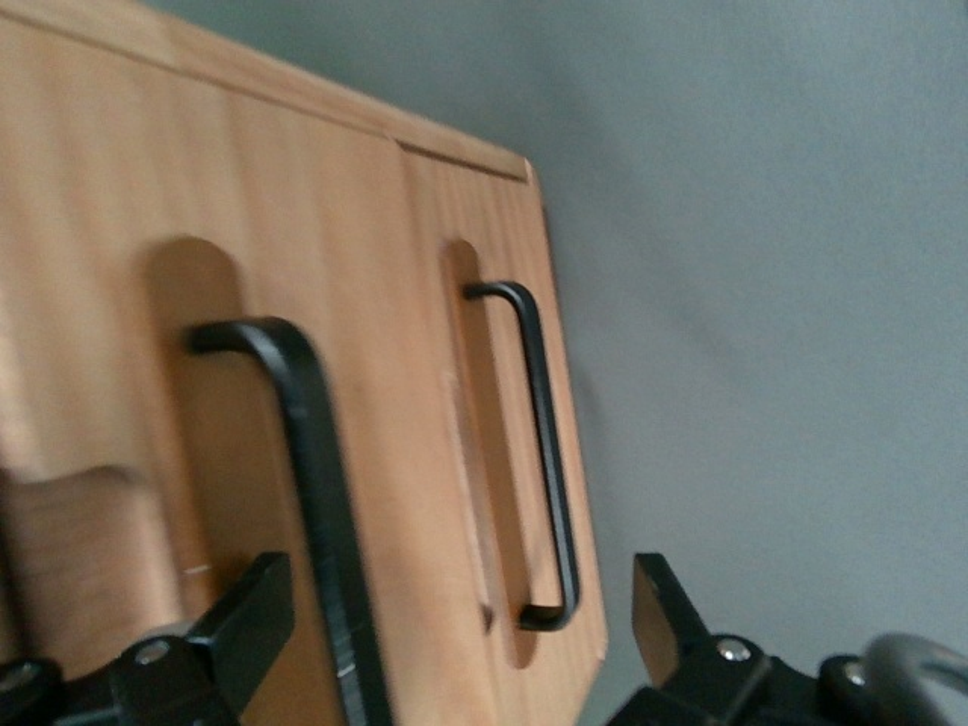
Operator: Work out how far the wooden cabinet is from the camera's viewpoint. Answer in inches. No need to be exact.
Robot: Maybe 6 inches.
